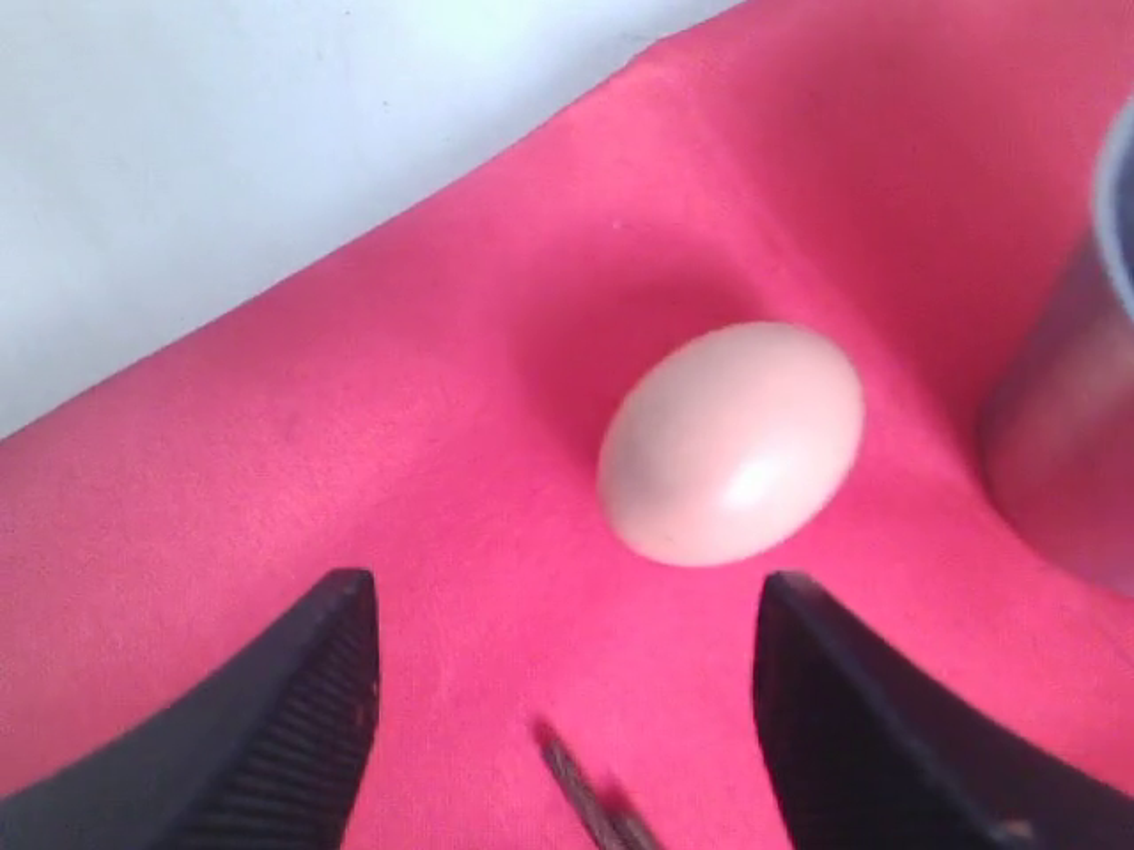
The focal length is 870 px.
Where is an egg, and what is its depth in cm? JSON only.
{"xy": [730, 443], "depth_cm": 16.5}
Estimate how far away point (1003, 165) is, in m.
0.216
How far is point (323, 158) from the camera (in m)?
0.248
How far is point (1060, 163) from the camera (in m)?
0.214
